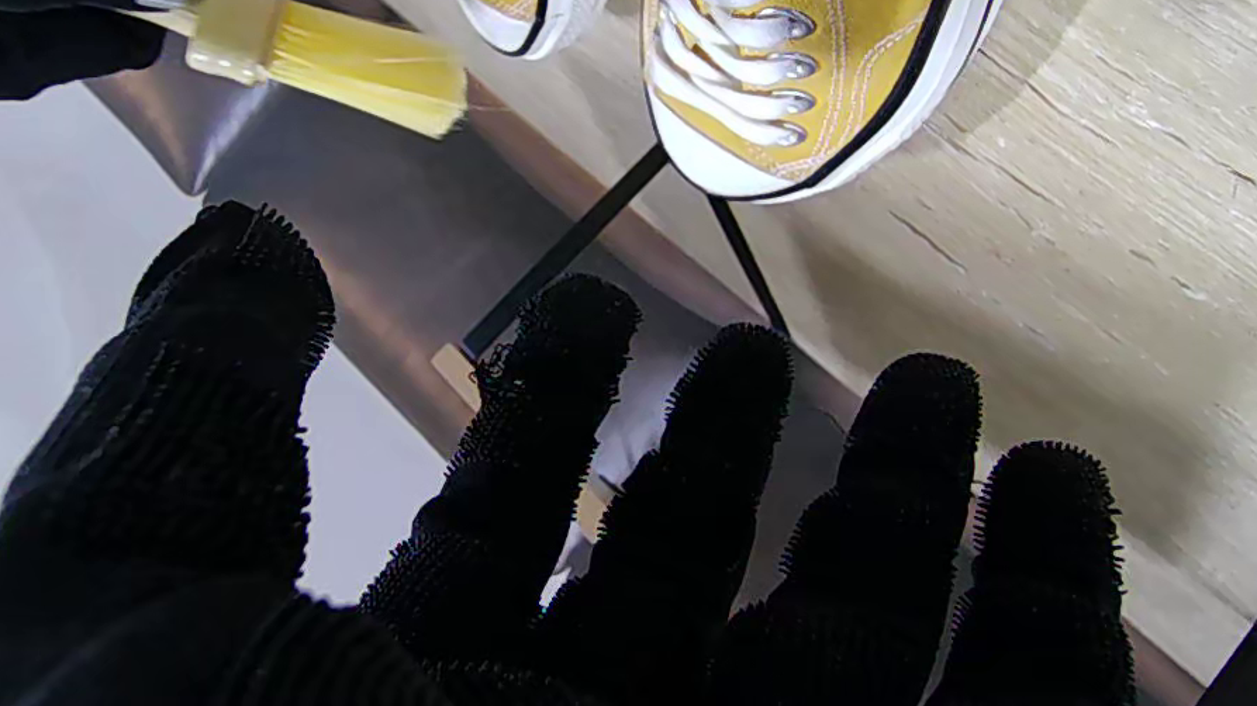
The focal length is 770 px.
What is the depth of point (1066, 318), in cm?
25.7
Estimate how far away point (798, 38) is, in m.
0.158
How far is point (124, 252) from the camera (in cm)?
58.8
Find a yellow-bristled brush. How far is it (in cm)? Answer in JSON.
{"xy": [314, 51], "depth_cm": 24.1}
